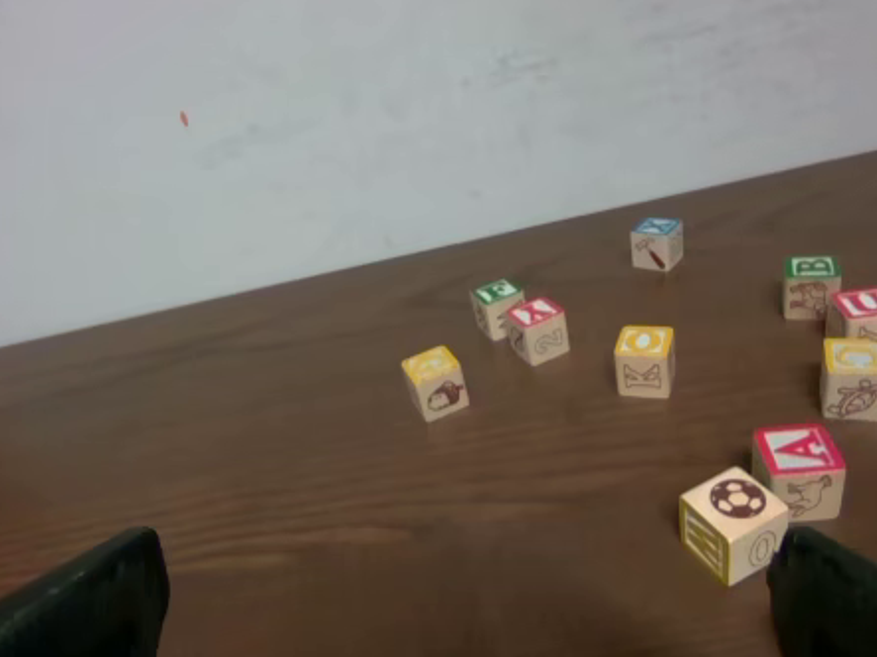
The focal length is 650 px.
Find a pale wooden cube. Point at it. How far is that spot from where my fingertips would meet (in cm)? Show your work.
Where the fingertips would meet: pixel (455, 565), depth ≈ 9.5 cm
Pale wooden cube: pixel (860, 365), depth ≈ 31.3 cm
Forward = object depth - fingertip depth = 31.3 - 9.5 = 21.8 cm
Right of the fingertips ≈ 19.6 cm
Down from the fingertips ≈ -2.0 cm
Total distance = √(forward² + right² + down²) = √(21.8² + 19.6² + (-2.0)²) = 29.4 cm
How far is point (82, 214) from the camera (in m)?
0.58
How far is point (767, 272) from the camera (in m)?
0.46
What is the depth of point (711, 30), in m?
0.54
